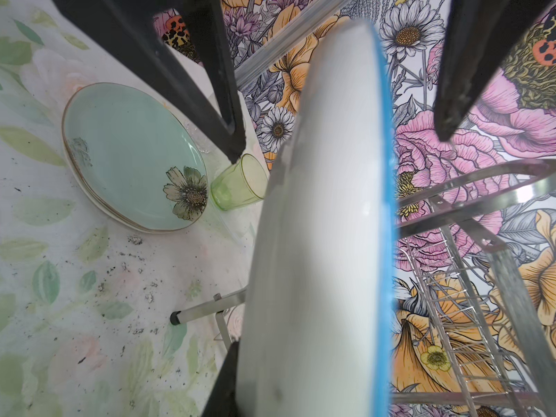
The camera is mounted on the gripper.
* **the spot at pixel column 166, row 208 depth estimate:** 31.6 centimetres
* **the spot at pixel column 204, row 384 to the spot at pixel column 166, row 208 dist:** 22.8 centimetres
* **the spot at pixel column 105, row 144–the spot at pixel column 149, row 381 distance:** 27.3 centimetres
* **viewer distance to the spot at pixel column 54, row 383:** 17.7 centimetres
